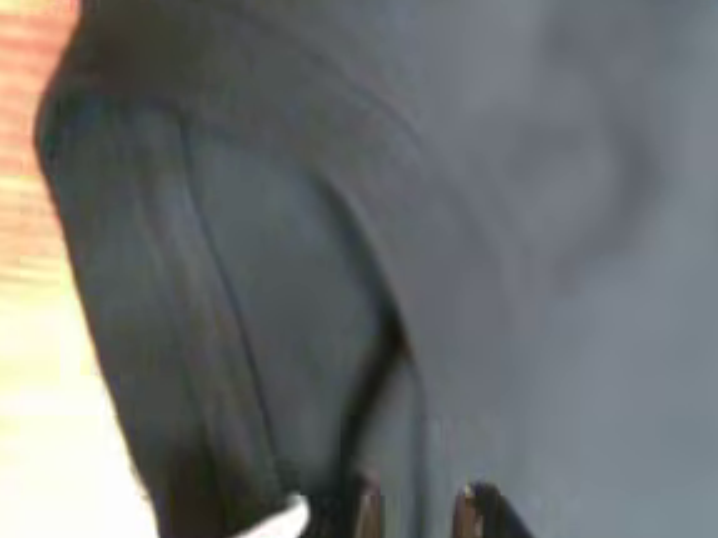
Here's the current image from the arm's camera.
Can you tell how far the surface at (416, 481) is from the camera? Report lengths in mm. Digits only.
173

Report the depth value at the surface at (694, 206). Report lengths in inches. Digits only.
6.5

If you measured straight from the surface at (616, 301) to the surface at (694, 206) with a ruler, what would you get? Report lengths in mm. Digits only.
26

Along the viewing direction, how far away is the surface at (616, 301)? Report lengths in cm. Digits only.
16.9

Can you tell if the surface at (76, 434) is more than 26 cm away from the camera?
no

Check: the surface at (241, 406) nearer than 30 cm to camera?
yes

